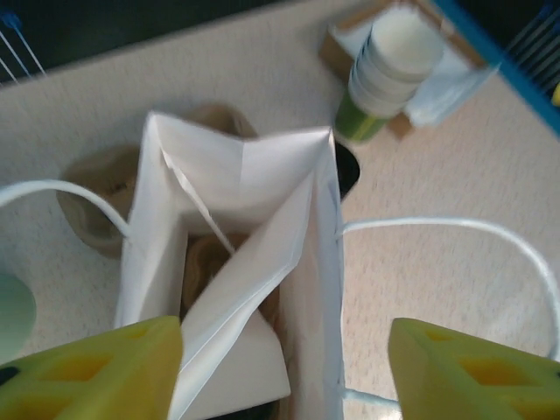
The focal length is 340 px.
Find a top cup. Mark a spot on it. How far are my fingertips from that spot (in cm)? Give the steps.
Where the fingertips would meet: at (284, 334), depth ≈ 9.3 cm
Top cup: at (405, 47), depth ≈ 38.5 cm
Ahead = object depth - fingertip depth = 38.5 - 9.3 = 29.2 cm
Right of the fingertips ≈ 14.2 cm
Down from the fingertips ≈ -21.9 cm
Total distance = sqrt(ahead^2 + right^2 + down^2) = sqrt(29.2^2 + 14.2^2 + (-21.9)^2) = 39.2 cm
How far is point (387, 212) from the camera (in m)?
0.50
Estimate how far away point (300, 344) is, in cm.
26.9
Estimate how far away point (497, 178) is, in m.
0.56
